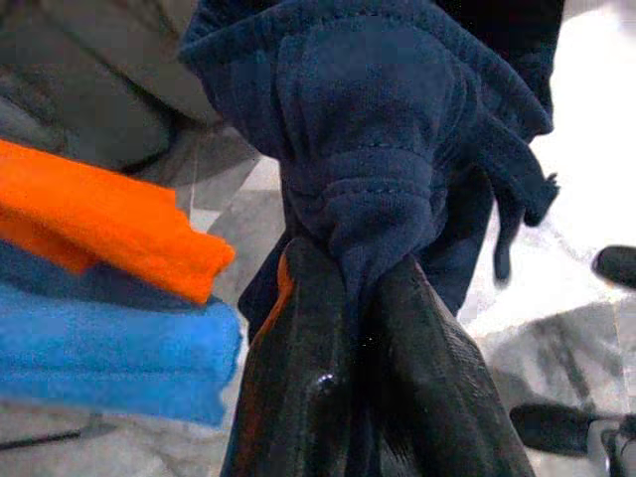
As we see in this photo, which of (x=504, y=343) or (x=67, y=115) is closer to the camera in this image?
(x=504, y=343)

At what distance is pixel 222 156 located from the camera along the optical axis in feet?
3.34

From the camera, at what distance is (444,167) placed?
107 mm

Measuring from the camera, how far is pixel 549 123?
0.12 m

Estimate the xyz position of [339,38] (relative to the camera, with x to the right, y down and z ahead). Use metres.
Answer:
(0.004, -0.040, 0.078)

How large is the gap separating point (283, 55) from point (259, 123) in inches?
0.65

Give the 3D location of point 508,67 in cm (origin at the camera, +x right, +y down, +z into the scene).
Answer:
(4.6, -4.2, 9.6)

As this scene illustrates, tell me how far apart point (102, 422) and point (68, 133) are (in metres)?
0.67

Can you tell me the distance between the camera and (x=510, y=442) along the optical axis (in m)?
0.05

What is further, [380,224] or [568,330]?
[568,330]

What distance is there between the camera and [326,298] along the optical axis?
0.07 metres

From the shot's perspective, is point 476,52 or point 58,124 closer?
point 476,52

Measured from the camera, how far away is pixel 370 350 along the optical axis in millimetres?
68

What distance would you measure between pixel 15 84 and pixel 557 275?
1104 millimetres

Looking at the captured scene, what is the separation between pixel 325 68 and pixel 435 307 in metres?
0.05

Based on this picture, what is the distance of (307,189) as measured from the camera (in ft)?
0.29

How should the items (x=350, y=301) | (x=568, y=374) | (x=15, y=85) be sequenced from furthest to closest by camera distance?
1. (x=15, y=85)
2. (x=568, y=374)
3. (x=350, y=301)

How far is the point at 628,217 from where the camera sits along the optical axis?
662 millimetres

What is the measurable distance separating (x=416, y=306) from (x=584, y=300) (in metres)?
0.71

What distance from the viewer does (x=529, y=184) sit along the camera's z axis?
117mm

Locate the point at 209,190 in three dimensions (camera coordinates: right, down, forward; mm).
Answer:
(-277, -123, 1002)

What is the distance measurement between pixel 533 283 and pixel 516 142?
2.130 ft

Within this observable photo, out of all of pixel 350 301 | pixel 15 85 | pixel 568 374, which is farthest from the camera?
pixel 15 85
